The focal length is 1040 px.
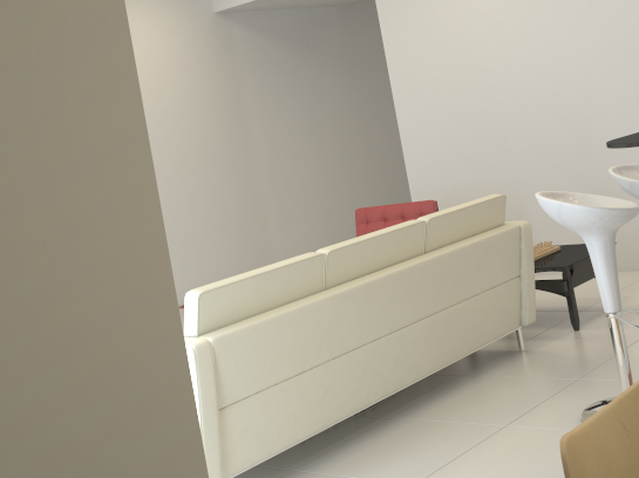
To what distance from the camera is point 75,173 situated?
190cm

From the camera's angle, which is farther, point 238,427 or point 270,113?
point 270,113

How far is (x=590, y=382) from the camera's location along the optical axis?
17.2 ft

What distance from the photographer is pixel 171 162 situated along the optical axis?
957 cm

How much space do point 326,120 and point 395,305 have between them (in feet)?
20.8

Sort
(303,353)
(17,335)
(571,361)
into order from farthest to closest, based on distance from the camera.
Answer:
(571,361)
(303,353)
(17,335)

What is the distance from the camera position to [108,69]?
1.96 meters

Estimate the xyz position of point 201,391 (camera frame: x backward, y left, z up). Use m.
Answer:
(-4.11, 0.45, -0.58)

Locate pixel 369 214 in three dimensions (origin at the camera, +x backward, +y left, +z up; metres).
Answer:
(-7.76, -0.37, 0.18)

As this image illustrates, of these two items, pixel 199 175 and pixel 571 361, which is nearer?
pixel 571 361

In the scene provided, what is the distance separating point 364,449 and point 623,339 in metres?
1.26

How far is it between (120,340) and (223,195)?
26.6 ft

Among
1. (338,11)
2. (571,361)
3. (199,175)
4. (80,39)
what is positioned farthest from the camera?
(338,11)

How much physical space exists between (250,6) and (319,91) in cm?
145

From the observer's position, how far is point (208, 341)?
4.13 metres

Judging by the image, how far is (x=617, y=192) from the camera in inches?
305

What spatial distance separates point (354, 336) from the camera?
4829 mm

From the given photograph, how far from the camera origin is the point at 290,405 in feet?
14.9

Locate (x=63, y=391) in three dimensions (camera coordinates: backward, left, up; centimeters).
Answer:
(-187, 45, -26)

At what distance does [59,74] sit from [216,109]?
26.9 ft

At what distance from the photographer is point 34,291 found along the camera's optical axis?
183 cm

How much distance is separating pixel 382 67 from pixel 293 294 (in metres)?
7.72

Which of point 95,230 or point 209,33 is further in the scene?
point 209,33
